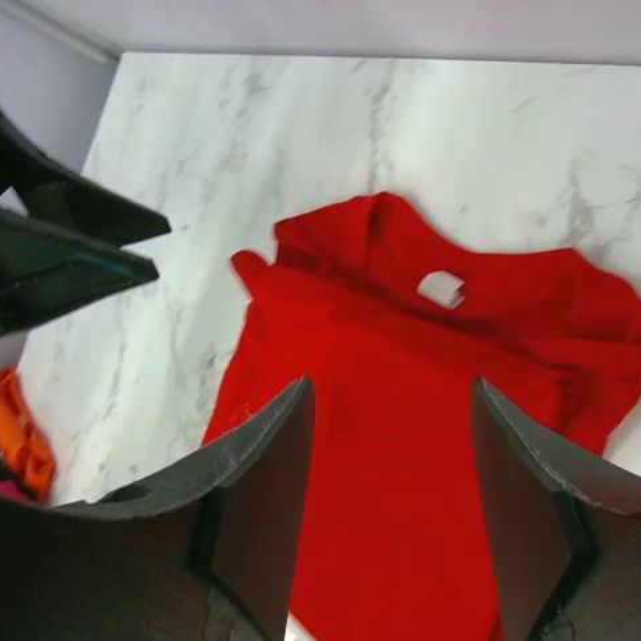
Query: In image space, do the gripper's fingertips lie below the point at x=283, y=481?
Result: No.
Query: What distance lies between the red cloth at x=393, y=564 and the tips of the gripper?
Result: Right now, the red cloth at x=393, y=564 is 7.0 inches from the gripper tips.
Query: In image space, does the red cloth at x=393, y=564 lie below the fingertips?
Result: Yes.
